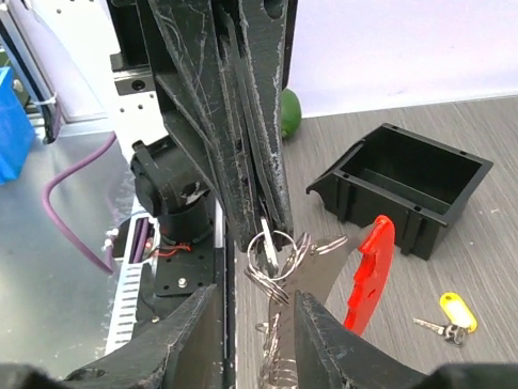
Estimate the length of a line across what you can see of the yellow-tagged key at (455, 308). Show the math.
Real span ≈ 4.6 cm
Endpoints: (445, 294), (470, 331)
Span in the image = √((470 − 445)² + (331 − 294)²) = 45 px
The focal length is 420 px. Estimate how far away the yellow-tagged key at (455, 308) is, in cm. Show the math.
Depth = focal length × real span / span in the image = 420 × 4.6 / 45 = 42.9 cm
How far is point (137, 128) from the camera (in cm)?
41.8
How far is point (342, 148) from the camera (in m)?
0.63
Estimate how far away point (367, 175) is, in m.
0.58
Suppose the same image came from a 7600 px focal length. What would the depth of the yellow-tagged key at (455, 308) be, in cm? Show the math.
Depth = focal length × real span / span in the image = 7600 × 4.6 / 45 = 776.9 cm
